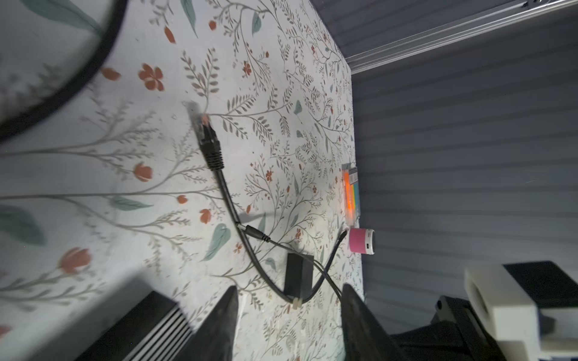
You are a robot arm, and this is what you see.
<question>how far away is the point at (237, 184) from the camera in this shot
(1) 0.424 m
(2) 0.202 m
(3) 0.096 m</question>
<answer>(2)</answer>
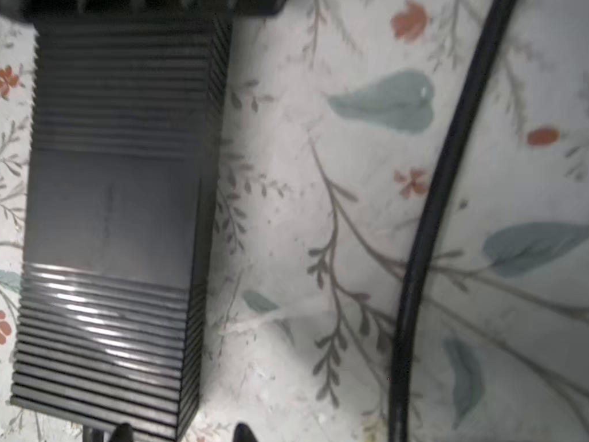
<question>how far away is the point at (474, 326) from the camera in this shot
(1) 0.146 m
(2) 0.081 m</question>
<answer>(1)</answer>
